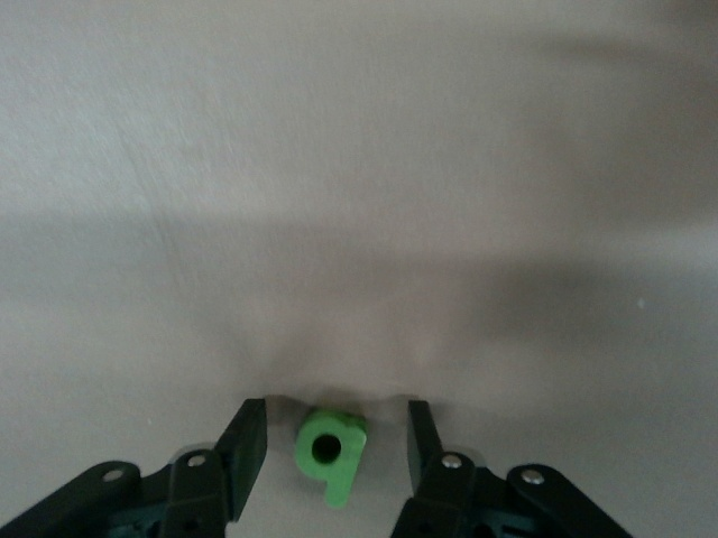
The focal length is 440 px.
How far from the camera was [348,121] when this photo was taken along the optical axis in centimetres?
14.3

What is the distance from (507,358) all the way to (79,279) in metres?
0.152

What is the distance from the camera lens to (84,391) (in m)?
0.155

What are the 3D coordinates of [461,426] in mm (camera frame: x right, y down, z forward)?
(35, 55, 155)

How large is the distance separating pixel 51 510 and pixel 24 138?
11.9 centimetres

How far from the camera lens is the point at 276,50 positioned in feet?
0.461

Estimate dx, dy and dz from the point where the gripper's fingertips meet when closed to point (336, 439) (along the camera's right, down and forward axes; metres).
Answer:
(0.001, -0.003, -0.009)

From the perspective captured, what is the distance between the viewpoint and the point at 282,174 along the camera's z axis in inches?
5.71

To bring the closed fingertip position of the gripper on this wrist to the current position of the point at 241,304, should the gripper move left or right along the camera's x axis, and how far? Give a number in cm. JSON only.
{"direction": "left", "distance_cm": 3.1}

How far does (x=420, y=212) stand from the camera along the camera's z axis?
14.6cm

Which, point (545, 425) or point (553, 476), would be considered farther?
point (545, 425)

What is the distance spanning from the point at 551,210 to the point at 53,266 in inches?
6.77

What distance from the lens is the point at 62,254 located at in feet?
0.489

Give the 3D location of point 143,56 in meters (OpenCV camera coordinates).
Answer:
(-0.072, -0.071, 0.141)

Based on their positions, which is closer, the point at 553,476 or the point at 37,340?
the point at 553,476

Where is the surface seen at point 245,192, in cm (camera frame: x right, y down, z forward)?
(-3.9, -2.7, 14.6)

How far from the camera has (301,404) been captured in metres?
0.155

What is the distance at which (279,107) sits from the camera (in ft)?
0.468

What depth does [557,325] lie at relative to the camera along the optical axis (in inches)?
5.92

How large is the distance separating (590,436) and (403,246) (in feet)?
0.317

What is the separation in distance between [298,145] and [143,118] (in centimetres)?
5.3

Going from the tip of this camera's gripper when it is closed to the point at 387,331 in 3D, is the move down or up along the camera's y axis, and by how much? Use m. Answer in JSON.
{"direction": "up", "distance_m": 0.042}

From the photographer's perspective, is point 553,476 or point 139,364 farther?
point 139,364

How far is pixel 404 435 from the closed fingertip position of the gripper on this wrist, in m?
0.027

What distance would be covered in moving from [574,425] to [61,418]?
0.185 meters
